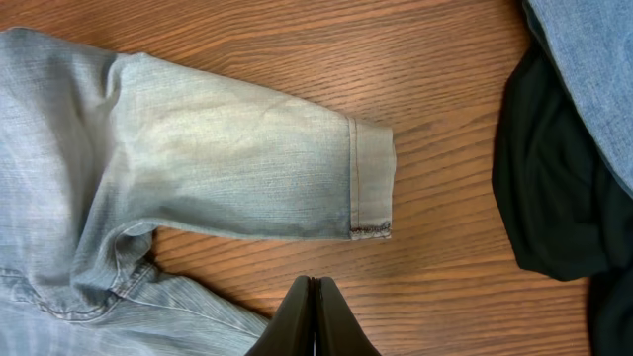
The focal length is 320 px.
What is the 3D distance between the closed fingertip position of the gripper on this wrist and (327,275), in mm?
194

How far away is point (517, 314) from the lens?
0.266 m

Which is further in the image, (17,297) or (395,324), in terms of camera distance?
(17,297)

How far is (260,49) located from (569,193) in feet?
0.860

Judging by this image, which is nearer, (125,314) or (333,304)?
(333,304)

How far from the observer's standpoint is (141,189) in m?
0.288

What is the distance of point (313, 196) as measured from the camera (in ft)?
0.899

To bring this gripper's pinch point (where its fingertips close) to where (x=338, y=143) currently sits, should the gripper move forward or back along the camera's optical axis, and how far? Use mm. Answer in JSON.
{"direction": "forward", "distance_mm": 169}

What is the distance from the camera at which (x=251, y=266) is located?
28.8 centimetres

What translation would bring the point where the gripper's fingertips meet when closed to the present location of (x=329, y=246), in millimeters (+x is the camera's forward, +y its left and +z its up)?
(183, -14, -26)

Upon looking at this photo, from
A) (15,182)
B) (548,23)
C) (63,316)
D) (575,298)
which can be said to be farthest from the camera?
(63,316)

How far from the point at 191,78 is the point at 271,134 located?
0.082 meters

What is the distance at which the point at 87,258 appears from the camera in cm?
28.9

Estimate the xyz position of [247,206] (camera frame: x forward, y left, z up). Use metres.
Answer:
(0.281, 0.057, -0.026)

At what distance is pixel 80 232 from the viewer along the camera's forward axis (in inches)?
11.33

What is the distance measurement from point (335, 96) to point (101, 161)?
8.50 inches

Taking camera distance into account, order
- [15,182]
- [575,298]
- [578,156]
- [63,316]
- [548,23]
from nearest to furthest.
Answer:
[548,23], [578,156], [575,298], [15,182], [63,316]

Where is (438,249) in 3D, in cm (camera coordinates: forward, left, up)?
(26.8, -10.5, -6.1)

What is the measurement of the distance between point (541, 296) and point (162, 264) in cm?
33.2

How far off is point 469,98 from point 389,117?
0.064 meters

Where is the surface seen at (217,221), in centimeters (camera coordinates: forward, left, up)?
(28.4, 8.5, -3.9)

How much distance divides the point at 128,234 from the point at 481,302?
0.317 meters

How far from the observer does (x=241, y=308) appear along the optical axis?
0.287 m

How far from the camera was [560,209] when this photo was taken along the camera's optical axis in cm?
23.5

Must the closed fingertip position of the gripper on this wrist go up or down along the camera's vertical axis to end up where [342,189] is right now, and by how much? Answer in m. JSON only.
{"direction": "up", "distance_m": 0.024}

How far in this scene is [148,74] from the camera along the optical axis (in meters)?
0.268
